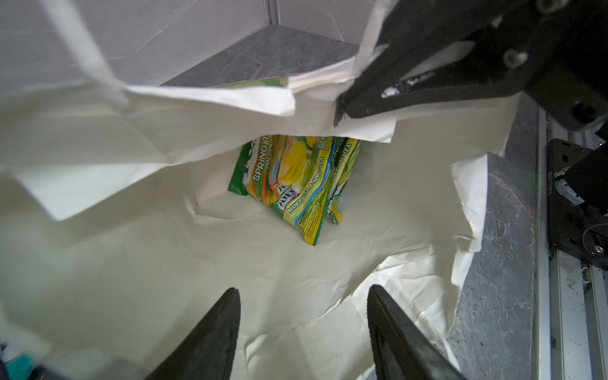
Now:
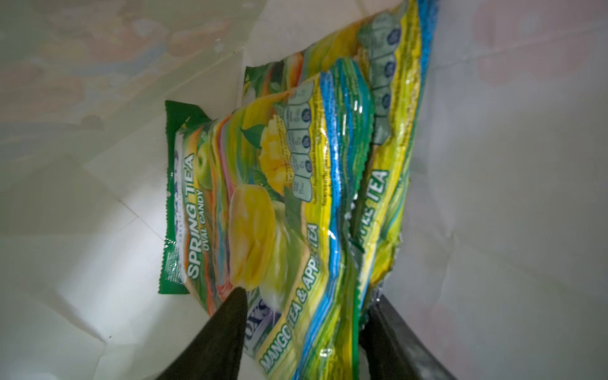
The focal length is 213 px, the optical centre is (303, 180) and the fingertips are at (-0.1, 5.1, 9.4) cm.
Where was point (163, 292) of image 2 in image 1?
[230, 190]
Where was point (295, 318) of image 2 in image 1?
[306, 193]
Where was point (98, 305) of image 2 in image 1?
[201, 191]
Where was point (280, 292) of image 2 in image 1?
[301, 185]
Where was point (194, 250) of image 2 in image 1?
[259, 167]
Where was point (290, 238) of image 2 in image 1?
[310, 165]
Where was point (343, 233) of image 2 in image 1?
[332, 162]
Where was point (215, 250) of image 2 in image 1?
[271, 169]
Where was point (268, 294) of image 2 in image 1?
[295, 186]
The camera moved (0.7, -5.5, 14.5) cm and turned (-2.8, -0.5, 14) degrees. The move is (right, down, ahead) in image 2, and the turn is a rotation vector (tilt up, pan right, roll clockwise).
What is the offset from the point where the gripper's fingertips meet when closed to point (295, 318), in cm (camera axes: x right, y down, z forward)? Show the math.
Match in image 1: (306, 193)
Lens distortion: small
With the camera's turn undone = (306, 193) rotated by (2.8, 0.5, -14) degrees = (310, 181)
Parallax in y = 181 - 318 = -137 px
Pixels from centre = 181 - 180 = 1 px
Depth = (focal length · move down - pixels from centre · move ahead) / parallax = (213 · (-5.5) - 1 · 14.5) / (-137) = (-1171.5 - 14.5) / (-137) = -1186 / (-137) = 8.7 cm
Right of the camera ≈ -0.3 cm
Down from the camera ≈ 5.4 cm
Offset = (right, down, depth) - fingertips = (-0.3, 5.4, 8.7) - (-0.1, 5.1, 9.4) = (-0.2, 0.3, -0.7) cm
Would closing now pinch that exact spot? yes
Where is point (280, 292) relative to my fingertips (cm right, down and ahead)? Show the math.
Match in image 1: (301, 185)
Lens distortion: small
With the camera's turn undone = (301, 185) rotated by (2.8, 0.5, -14) degrees = (303, 175)
Parallax in y = 175 - 292 = -117 px
Pixels from centre = 175 - 180 = -5 px
Depth = (focal length · move down - pixels from centre · move ahead) / parallax = (213 · (-5.5) - (-5) · 14.5) / (-117) = (-1171.5 - (-72.5)) / (-117) = -1099 / (-117) = 9.4 cm
Right of the camera ≈ -1.0 cm
Down from the camera ≈ 4.6 cm
Offset = (right, down, depth) - fingertips = (-1.0, 4.6, 9.4) - (-0.1, 5.1, 9.4) = (-0.9, -0.5, 0.0) cm
Would closing now pinch that exact spot? yes
